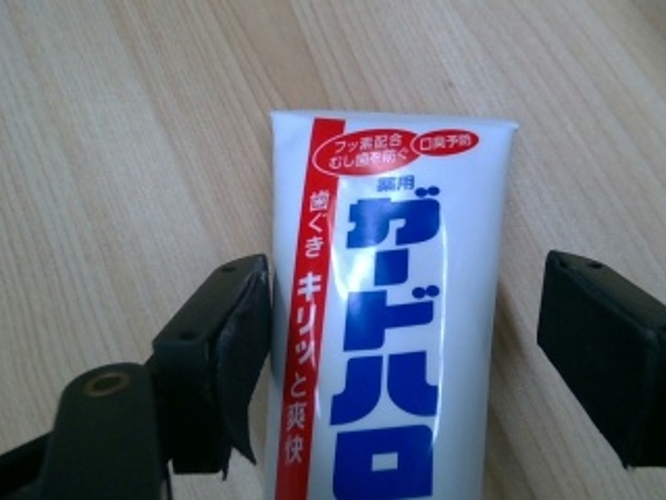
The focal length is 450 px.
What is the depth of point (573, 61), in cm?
12.7
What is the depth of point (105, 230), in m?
0.120
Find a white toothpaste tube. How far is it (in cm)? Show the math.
Location: (394, 313)
Edges: (276, 304), (492, 308)
Apparent span = sqrt((492 - 276)**2 + (308 - 304)**2) = 216 px
True span ~ 4.6 cm
Depth = focal length * true span / apparent span = 450 * 4.6 / 216 = 9.6 cm
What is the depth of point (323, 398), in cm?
8.4
